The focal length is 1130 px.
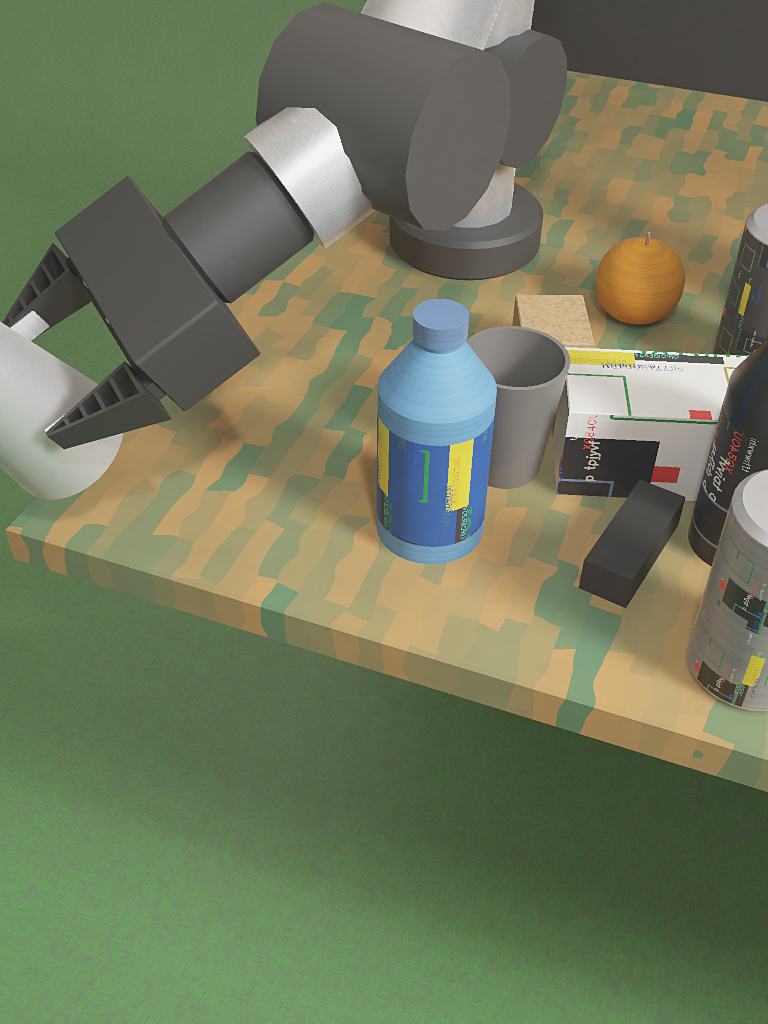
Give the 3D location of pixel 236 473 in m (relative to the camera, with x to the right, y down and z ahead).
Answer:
(-0.097, -0.025, 0.741)

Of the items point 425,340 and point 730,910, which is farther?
point 730,910

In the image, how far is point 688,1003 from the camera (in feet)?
4.20

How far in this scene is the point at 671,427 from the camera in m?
0.69

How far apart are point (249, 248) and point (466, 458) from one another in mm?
165

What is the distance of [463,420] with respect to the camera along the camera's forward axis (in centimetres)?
61.0

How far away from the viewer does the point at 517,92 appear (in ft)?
2.69

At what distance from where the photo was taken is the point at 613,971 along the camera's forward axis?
130.5 cm

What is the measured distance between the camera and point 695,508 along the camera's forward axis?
2.249 feet

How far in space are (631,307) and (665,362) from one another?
5.24 inches

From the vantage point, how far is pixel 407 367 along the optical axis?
0.61m

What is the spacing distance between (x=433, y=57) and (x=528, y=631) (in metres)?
0.31

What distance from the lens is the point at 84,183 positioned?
269.5 cm

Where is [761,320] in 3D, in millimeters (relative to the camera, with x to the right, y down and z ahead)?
(256, -130, 765)

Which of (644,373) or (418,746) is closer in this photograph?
(644,373)

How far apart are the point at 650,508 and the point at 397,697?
953mm

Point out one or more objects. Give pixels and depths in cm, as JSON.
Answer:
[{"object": "cup", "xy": [521, 406], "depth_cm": 67.6}]

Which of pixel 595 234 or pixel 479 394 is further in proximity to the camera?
pixel 595 234
